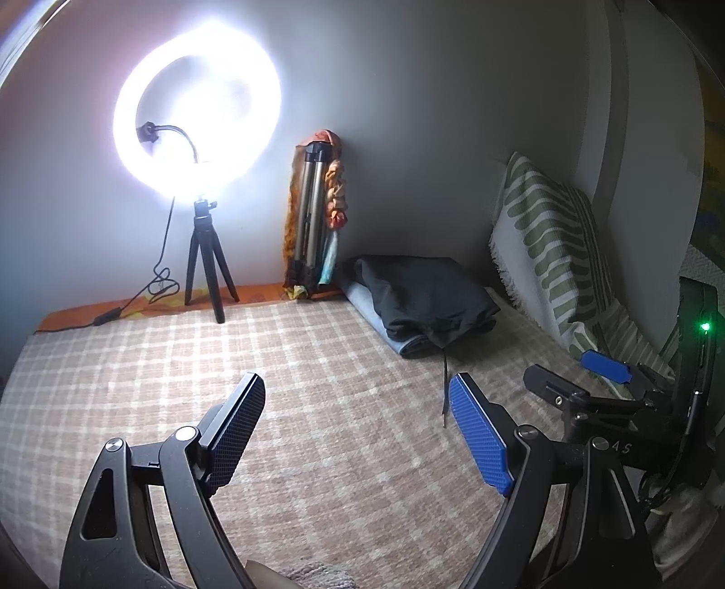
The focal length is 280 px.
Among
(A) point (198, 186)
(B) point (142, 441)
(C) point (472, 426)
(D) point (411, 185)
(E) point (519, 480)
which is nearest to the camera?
(E) point (519, 480)

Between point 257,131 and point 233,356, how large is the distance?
368 mm

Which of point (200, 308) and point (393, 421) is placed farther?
point (200, 308)

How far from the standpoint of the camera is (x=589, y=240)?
2.407ft

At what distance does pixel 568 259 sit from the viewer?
56.8 centimetres

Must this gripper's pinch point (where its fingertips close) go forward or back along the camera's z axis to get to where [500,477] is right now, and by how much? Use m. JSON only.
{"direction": "back", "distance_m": 0.073}

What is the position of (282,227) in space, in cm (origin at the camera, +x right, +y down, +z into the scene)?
(-14.9, -12.9, 50.9)

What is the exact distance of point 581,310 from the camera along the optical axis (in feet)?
1.869

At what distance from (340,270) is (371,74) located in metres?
0.416

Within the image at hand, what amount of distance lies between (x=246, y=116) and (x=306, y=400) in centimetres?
44.7

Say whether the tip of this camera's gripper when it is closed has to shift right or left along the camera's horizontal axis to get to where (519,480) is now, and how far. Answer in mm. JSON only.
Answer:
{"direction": "right", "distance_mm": 40}

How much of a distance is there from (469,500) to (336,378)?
23.2cm

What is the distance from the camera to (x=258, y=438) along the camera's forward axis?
0.842 ft

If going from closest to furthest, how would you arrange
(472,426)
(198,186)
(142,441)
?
(472,426) < (142,441) < (198,186)

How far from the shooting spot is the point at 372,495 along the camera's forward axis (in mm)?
224

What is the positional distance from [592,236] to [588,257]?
130mm

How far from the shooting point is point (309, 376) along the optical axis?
0.356 metres

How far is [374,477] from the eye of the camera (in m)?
0.242

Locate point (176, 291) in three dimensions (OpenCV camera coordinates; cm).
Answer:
(-34.0, -0.7, 43.4)

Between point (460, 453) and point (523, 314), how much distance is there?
50.5 centimetres

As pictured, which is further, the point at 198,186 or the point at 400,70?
the point at 400,70

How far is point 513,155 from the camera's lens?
2.100 ft

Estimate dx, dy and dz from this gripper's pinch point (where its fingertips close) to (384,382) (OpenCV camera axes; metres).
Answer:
(0.035, 0.086, 0.239)

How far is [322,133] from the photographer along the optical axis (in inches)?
16.47

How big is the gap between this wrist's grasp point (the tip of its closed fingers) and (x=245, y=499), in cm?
20.2

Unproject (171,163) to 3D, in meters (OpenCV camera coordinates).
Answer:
(-0.285, -0.199, 0.313)

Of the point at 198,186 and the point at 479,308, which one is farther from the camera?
the point at 479,308
